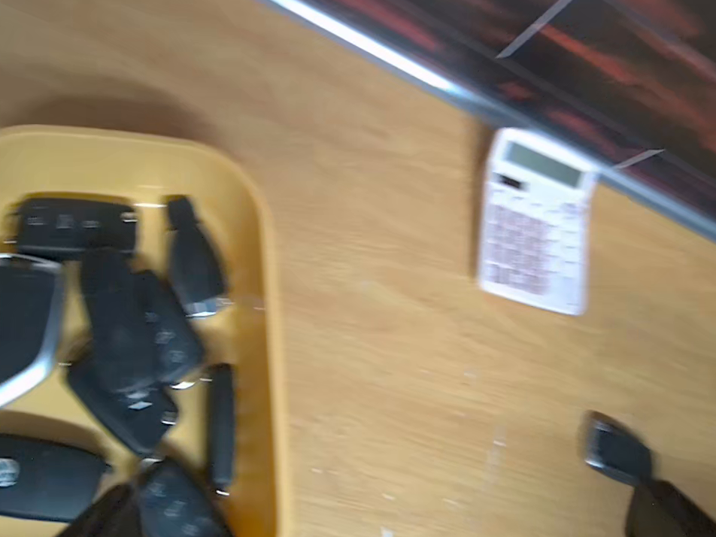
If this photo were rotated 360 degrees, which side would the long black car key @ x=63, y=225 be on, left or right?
left

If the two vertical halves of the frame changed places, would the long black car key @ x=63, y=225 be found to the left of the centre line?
no

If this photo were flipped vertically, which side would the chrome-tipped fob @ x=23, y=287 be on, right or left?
left

